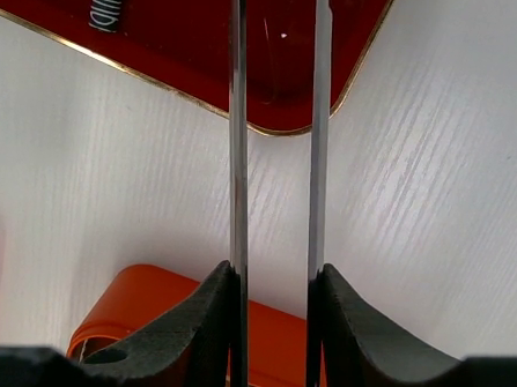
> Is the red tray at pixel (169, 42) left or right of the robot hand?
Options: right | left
left
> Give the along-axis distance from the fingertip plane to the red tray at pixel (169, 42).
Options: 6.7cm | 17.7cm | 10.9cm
10.9cm
